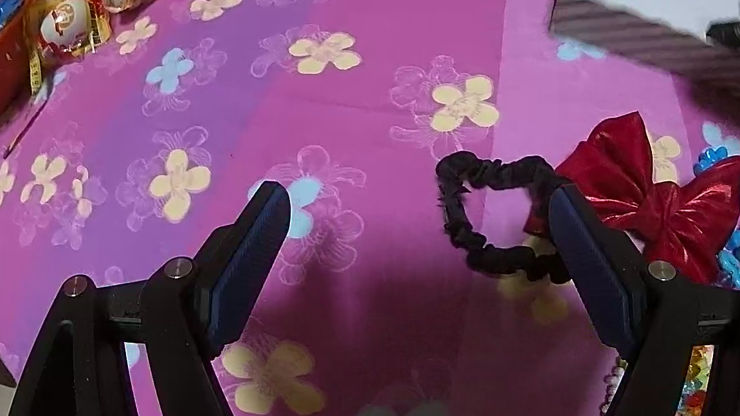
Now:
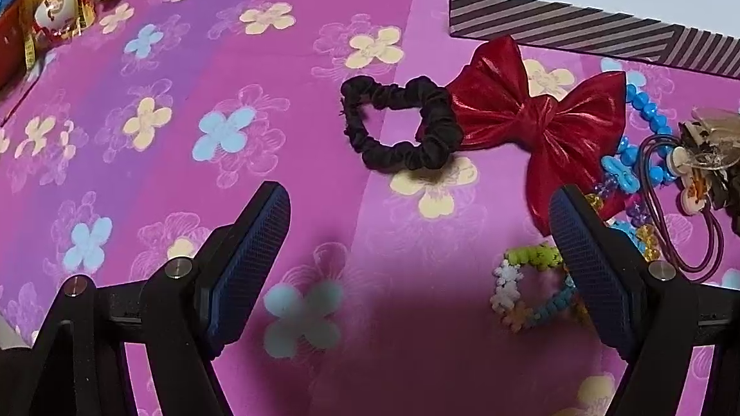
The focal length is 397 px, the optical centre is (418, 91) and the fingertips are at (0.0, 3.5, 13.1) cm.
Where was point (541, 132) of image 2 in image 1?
[664, 225]
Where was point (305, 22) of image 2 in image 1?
[374, 63]
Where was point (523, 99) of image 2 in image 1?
[647, 187]
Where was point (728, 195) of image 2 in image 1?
out of view
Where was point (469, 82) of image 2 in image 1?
[586, 162]
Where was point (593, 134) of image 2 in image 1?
[710, 225]
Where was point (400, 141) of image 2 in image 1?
[517, 245]
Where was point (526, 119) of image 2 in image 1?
[650, 212]
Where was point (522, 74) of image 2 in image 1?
[647, 158]
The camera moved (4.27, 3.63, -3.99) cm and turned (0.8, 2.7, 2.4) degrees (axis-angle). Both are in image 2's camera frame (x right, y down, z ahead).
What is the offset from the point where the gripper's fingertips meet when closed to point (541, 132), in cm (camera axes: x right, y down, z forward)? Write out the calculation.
In image 1: (664, 225)
Lens distortion: too large to triangulate
Depth ≈ 18.4 cm
Right of the camera ≈ 5.9 cm
Down from the camera ≈ 1.9 cm
Offset = (right, down, depth) - fingertips = (5.9, 1.9, 18.4) - (0.0, 3.5, 13.1) = (5.9, -1.6, 5.3) cm
Between the fingers? no
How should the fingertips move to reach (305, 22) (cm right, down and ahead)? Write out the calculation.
In image 1: (374, 63)
Lens distortion: too large to triangulate
Depth ≈ 26.9 cm
Right of the camera ≈ -8.0 cm
Down from the camera ≈ -4.8 cm
Offset = (right, down, depth) - fingertips = (-8.0, -4.8, 26.9) - (0.0, 3.5, 13.1) = (-8.0, -8.3, 13.8) cm
Between the fingers? no
